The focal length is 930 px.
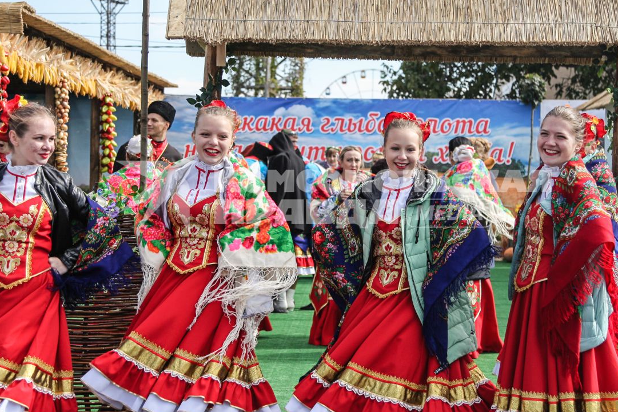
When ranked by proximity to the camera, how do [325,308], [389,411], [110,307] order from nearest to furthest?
[389,411] → [110,307] → [325,308]

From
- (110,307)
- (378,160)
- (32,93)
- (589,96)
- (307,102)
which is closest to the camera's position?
(110,307)

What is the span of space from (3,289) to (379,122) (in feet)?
30.3

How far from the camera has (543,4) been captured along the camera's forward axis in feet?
28.9

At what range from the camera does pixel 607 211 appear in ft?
12.9

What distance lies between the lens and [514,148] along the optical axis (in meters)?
13.2

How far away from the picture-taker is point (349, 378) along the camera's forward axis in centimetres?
395

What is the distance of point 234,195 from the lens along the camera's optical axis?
422cm

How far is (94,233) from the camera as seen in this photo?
4.38 meters

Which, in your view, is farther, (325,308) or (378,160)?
(378,160)

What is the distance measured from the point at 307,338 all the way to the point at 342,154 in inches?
108

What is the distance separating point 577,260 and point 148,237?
1924 mm

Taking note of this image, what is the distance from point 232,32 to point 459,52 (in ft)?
9.00

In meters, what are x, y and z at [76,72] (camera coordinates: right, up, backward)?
(-3.56, 2.05, -14.33)

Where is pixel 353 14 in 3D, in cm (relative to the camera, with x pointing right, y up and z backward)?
(43, 183, -887)

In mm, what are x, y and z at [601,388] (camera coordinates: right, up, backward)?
(1240, -775, -3921)

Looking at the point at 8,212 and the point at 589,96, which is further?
the point at 589,96

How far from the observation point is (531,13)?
8778 mm

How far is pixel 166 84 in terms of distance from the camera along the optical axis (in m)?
20.6

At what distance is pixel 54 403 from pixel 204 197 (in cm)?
111

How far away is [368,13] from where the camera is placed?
8.89m

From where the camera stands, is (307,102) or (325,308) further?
(307,102)

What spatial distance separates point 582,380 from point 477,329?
286 cm
